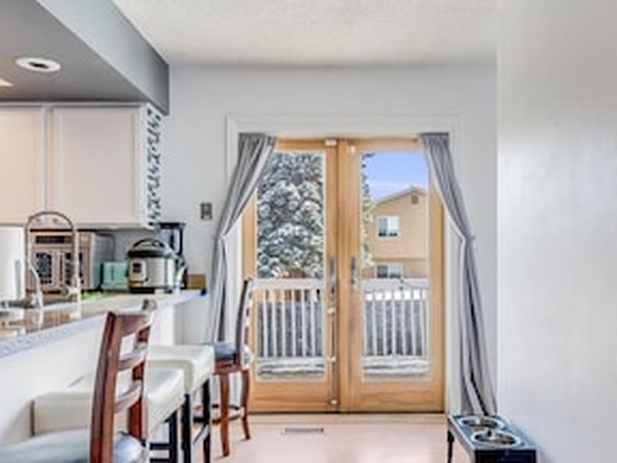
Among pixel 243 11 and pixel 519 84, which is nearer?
pixel 519 84

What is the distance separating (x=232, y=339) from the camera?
13.4ft

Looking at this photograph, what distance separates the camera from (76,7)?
110 inches

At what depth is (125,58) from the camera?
3421mm

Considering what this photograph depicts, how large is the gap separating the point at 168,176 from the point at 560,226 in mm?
2979

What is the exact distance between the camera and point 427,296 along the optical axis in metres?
4.20

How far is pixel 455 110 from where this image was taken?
13.5 feet

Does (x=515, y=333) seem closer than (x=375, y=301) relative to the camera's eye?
Yes

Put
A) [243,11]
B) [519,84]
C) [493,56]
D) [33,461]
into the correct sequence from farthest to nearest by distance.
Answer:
[493,56]
[243,11]
[519,84]
[33,461]

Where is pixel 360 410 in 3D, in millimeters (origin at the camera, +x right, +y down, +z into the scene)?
(428, 1418, 4154)

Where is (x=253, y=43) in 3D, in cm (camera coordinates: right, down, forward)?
(-35, -125, 378)

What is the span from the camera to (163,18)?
3.44 meters

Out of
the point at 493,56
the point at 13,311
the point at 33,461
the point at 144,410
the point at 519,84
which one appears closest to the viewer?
the point at 33,461

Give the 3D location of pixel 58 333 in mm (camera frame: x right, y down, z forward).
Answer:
(-855, 360, 1915)

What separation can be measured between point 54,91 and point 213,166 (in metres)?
1.14

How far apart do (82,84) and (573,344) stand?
323cm

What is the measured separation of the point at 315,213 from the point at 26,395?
8.46 feet

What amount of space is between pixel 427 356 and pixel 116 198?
260 centimetres

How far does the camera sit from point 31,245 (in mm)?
3593

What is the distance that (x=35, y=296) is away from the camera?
2452 millimetres

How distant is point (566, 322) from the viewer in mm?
2115

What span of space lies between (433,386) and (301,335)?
3.69 ft
